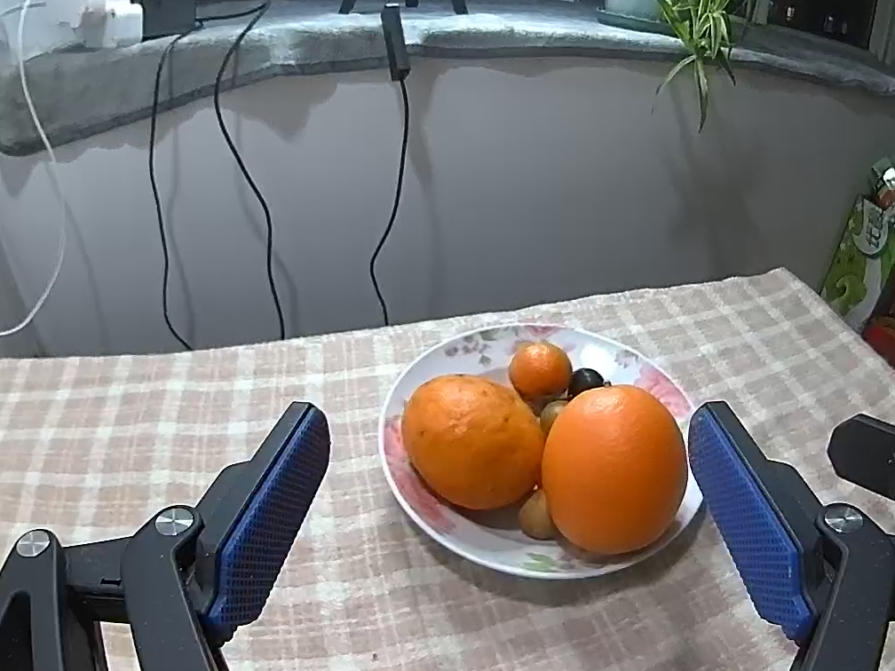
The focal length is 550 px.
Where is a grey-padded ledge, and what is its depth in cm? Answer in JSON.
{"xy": [83, 95], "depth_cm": 36.7}
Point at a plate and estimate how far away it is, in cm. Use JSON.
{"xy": [487, 540], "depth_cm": 23.2}
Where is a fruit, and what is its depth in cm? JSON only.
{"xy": [542, 367], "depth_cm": 31.3}
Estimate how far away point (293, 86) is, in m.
0.45
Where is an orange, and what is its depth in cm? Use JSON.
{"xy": [615, 455], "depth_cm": 20.8}
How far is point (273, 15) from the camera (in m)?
0.49
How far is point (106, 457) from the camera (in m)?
0.25
